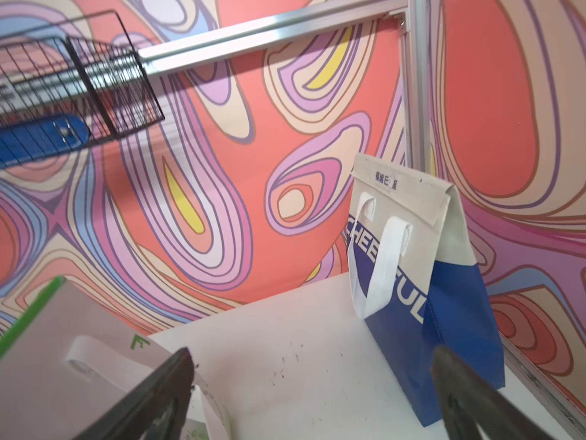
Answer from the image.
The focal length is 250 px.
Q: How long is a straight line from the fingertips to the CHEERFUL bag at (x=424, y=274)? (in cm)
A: 15.1 cm
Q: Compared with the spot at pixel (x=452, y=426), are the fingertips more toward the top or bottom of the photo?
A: top
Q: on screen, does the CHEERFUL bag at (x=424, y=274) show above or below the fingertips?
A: above
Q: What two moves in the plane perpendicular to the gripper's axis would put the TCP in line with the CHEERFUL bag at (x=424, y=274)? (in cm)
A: right: 9.4 cm and down: 4.7 cm
